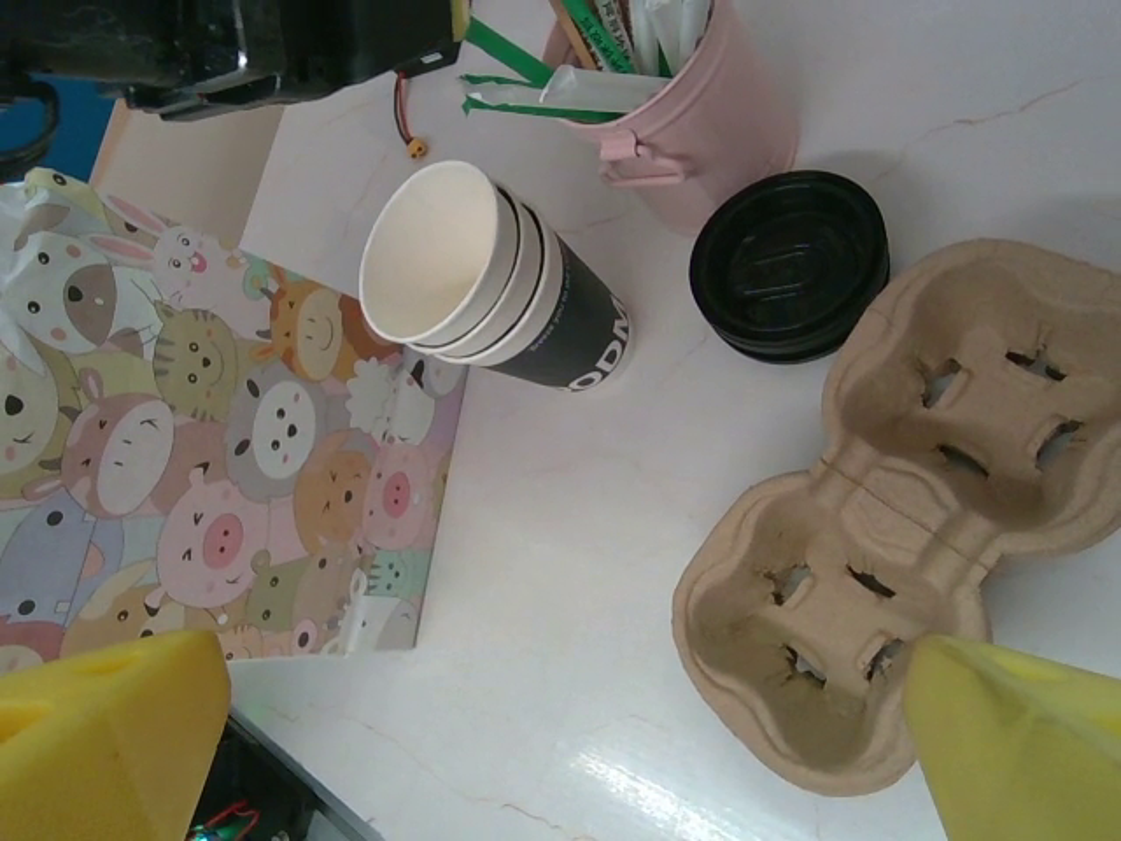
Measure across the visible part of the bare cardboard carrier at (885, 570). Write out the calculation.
True size ~ 21.1 cm
Edges: (756, 755), (1098, 269)
Size in the image = sqrt((1098 - 756)**2 + (755 - 269)**2) = 594 px
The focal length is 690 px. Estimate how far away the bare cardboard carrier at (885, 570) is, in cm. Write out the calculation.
Depth = focal length * true size / size in the image = 690 * 21.1 / 594 = 24.5 cm
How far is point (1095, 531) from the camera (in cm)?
21.9
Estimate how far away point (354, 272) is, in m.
0.586
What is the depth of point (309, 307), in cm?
37.4
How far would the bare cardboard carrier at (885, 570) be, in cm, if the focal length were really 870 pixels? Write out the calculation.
Depth = focal length * true size / size in the image = 870 * 21.1 / 594 = 30.9 cm
